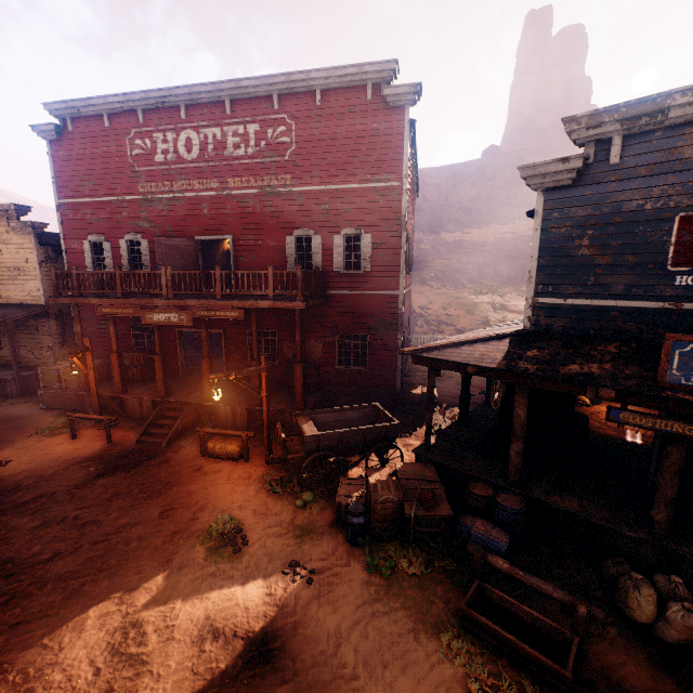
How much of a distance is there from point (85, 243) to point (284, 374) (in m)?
11.2

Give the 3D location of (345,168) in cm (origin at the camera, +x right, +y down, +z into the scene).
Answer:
(-2, -676, 1315)

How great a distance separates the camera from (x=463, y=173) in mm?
65375

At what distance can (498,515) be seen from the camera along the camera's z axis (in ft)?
23.9

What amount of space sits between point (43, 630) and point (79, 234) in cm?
1628

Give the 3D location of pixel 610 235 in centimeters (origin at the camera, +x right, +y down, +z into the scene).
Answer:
(567, -239, 746)

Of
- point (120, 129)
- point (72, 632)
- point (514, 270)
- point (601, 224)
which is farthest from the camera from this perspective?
point (514, 270)

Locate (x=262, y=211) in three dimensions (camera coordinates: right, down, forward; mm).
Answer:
(-3419, -5492, 14117)

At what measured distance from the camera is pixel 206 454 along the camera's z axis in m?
11.2

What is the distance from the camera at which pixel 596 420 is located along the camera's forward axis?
1129cm

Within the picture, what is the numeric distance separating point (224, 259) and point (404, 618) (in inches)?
708

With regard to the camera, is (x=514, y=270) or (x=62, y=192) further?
(x=514, y=270)

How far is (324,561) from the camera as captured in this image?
6.93 metres

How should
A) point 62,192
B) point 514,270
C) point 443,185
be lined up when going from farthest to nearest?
point 443,185 > point 514,270 > point 62,192

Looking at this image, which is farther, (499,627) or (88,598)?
(88,598)

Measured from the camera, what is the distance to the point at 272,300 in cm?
1125

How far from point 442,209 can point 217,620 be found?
6633 centimetres

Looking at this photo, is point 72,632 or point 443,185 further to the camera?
point 443,185

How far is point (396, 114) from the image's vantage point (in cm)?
1245

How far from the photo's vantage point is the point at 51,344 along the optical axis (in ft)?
57.6

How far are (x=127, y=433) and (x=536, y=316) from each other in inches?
547

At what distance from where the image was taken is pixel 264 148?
44.8ft

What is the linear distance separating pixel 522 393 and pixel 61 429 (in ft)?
51.1
